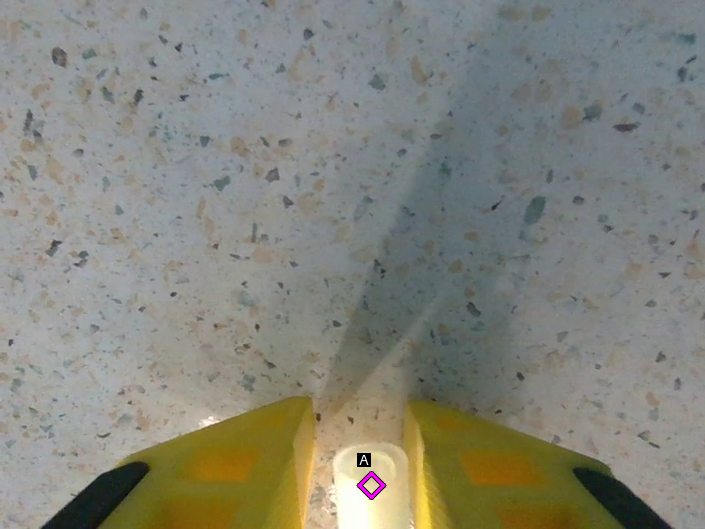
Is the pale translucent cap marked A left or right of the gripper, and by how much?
right by 0.3 cm
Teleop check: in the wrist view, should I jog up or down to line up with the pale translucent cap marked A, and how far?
down by 0.7 cm
